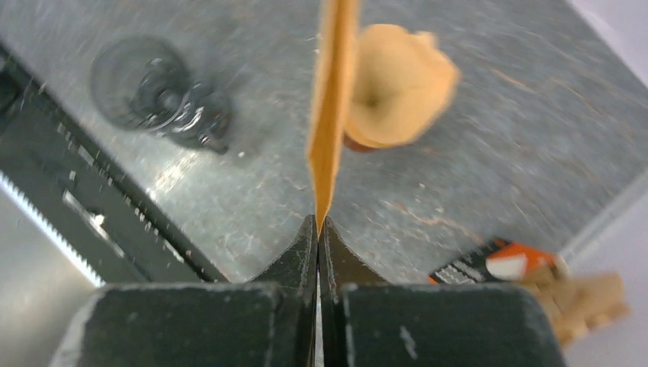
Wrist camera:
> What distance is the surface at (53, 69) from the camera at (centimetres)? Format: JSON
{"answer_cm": 51.1}
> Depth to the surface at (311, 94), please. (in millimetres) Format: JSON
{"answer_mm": 519}
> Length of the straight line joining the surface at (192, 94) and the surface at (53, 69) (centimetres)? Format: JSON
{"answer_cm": 33.1}
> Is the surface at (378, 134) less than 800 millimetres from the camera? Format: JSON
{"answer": true}
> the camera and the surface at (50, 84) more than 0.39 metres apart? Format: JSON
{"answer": true}
